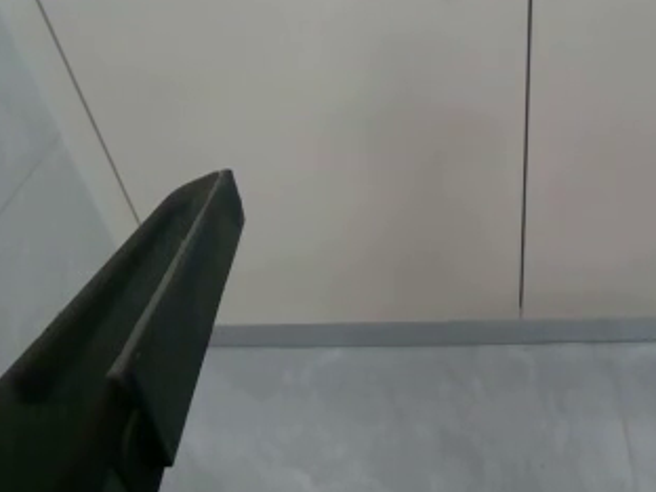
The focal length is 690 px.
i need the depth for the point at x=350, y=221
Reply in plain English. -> I'd say 73.4 centimeters.
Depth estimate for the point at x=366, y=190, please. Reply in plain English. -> Somewhere near 69.9 centimeters.
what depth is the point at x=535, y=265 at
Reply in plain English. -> It's 74.1 centimeters away.
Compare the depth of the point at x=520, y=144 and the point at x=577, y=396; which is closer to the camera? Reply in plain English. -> That would be the point at x=520, y=144.
